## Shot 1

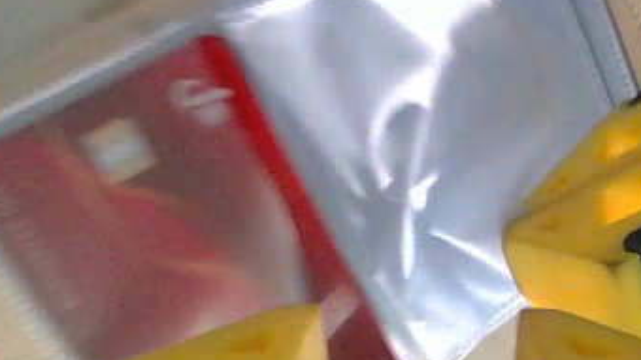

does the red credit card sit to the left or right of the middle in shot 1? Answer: left
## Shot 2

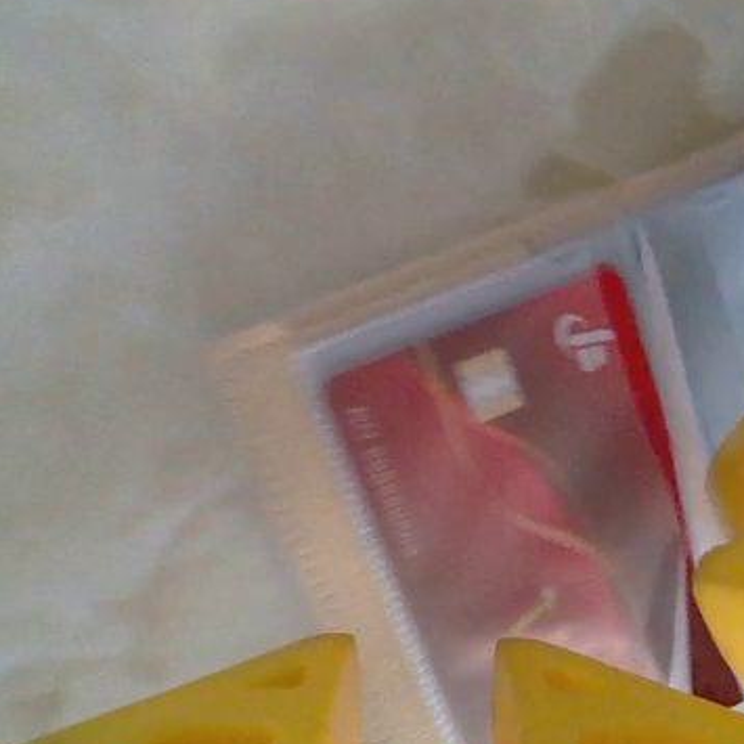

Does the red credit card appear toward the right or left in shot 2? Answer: right
